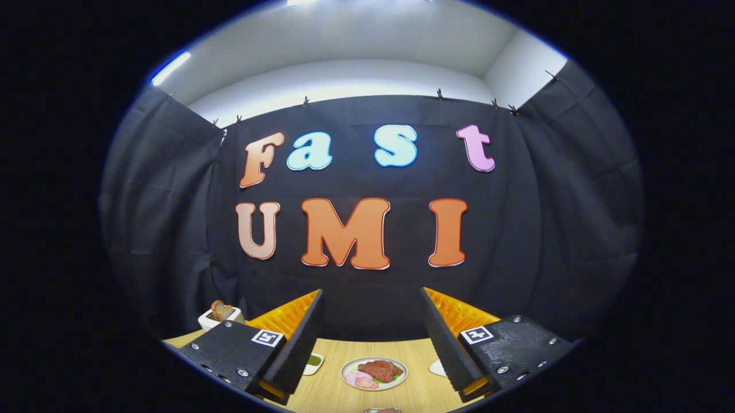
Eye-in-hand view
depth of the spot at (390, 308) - 65 centimeters
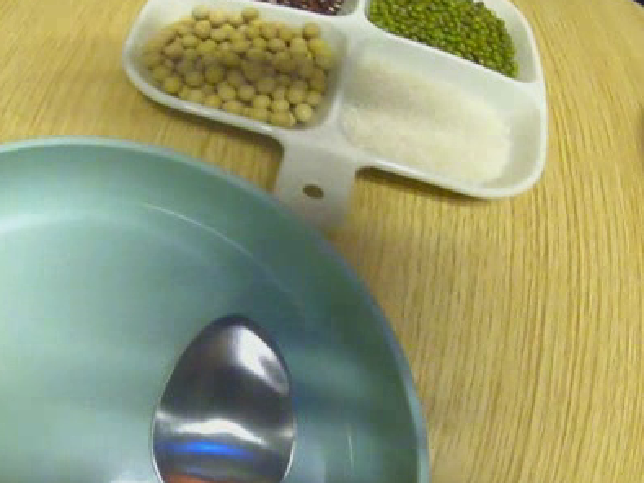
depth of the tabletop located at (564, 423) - 17 centimeters
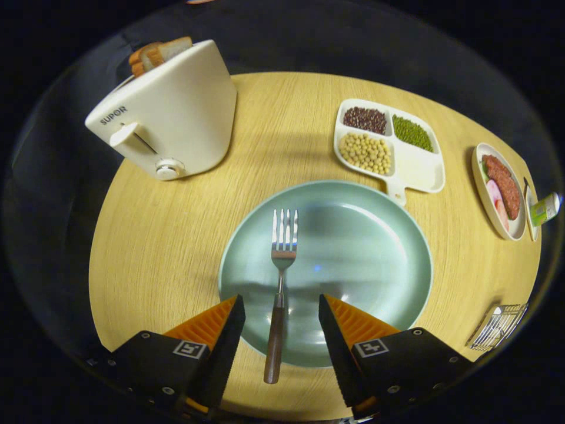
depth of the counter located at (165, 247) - 21 centimeters
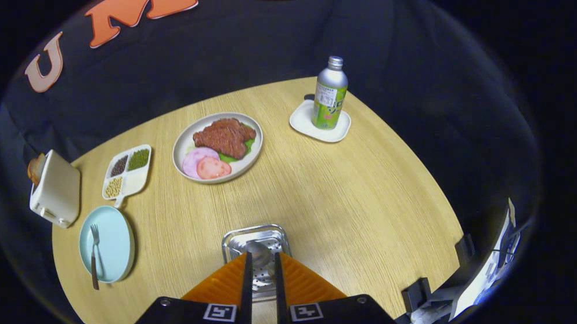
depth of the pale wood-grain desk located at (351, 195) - 33 centimeters
